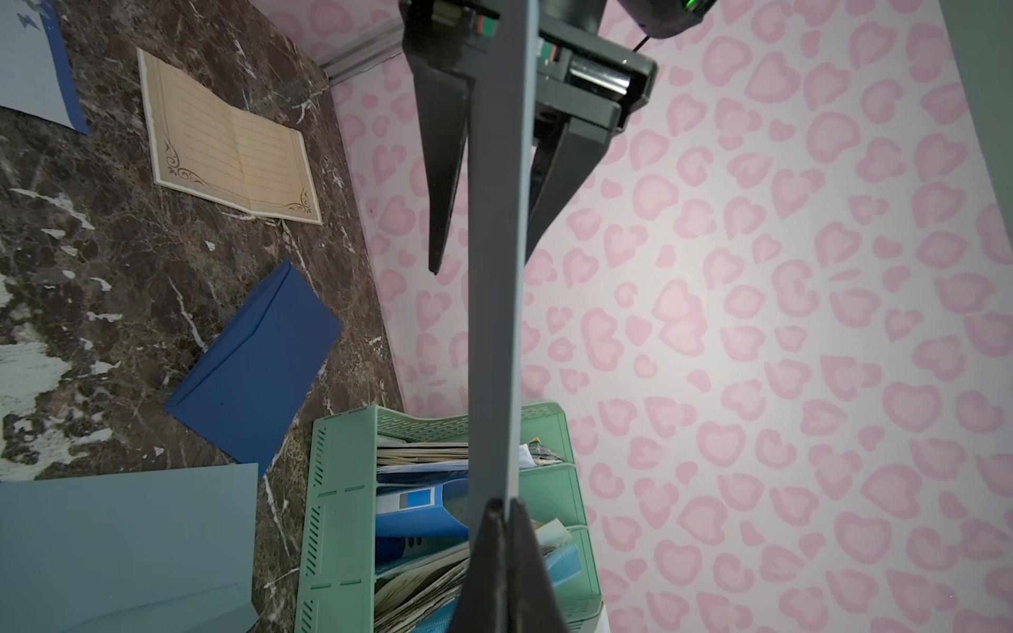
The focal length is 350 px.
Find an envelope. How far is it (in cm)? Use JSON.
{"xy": [237, 399], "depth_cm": 35.4}
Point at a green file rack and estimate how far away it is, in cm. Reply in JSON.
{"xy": [339, 526], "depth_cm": 37.7}
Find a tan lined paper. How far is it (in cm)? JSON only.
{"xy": [227, 154], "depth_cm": 40.9}
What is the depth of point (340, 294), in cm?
54.7
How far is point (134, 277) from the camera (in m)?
0.297
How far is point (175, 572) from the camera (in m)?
0.274
